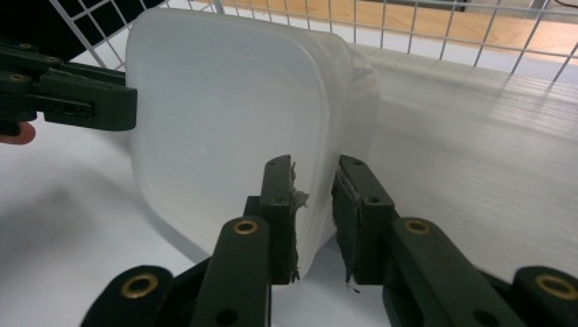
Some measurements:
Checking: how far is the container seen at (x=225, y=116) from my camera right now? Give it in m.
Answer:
I'd estimate 0.127 meters.
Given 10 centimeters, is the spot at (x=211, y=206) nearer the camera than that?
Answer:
no
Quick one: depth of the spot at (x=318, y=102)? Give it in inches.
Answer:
I'd say 3.6 inches.
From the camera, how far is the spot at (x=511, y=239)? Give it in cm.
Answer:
14.7 centimeters from the camera.
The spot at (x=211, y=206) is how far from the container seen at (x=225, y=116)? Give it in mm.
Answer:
My estimate is 53 millimeters.
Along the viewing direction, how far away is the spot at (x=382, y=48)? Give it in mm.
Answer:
About 260 millimeters from the camera.
